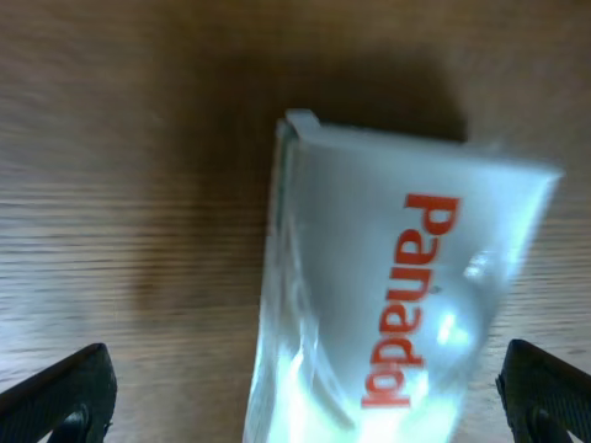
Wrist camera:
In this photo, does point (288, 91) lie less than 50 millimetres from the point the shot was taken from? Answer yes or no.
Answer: no
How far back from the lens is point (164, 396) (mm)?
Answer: 117
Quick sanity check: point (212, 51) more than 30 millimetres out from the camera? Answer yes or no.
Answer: yes
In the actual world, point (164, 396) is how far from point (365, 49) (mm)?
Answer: 108
